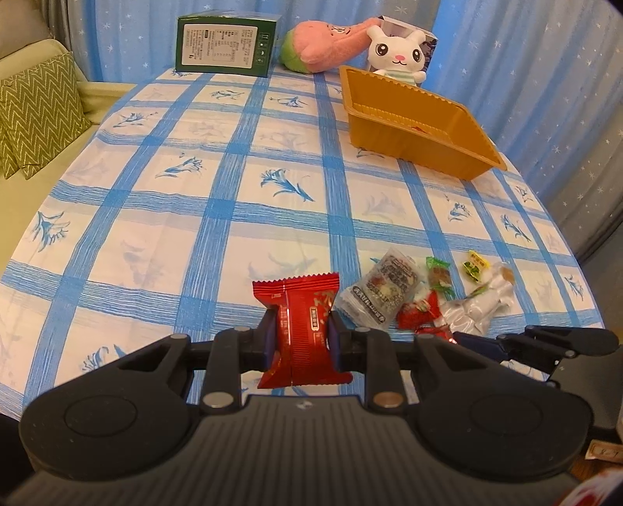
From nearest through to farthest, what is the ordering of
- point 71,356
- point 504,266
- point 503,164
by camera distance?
point 71,356 → point 504,266 → point 503,164

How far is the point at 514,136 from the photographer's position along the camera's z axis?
2.395 feet

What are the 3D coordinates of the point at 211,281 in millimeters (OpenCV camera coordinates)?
(-73, 28, 221)

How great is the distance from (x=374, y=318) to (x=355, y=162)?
0.765 ft

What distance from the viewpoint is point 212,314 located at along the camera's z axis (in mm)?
203

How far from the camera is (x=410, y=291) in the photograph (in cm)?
22.8

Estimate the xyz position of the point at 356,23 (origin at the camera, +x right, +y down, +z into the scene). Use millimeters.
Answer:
(161, -680, 688)

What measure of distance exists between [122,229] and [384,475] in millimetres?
271

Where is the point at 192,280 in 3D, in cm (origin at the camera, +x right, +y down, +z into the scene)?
(-8.8, 2.7, 21.7)

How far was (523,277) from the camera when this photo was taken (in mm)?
297

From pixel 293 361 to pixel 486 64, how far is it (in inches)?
38.27

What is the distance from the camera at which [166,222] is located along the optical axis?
0.248 metres

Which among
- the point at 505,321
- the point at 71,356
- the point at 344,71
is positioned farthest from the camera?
the point at 344,71

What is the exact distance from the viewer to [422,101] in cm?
47.4

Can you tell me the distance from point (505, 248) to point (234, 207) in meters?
0.349

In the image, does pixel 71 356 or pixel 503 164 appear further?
pixel 503 164

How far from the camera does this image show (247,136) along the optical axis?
1.192ft

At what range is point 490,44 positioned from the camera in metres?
0.576

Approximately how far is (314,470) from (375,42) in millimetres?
662

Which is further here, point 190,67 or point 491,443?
point 190,67

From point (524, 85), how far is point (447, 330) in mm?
910

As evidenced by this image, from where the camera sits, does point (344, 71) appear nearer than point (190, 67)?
Yes

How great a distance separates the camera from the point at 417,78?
50.3cm
